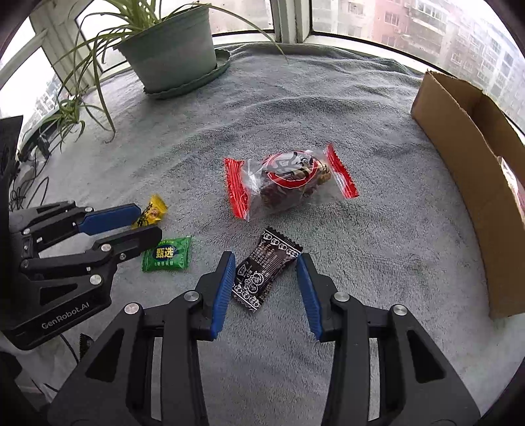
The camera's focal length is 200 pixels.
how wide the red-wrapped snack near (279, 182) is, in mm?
35
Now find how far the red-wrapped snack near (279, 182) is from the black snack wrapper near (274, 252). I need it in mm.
42
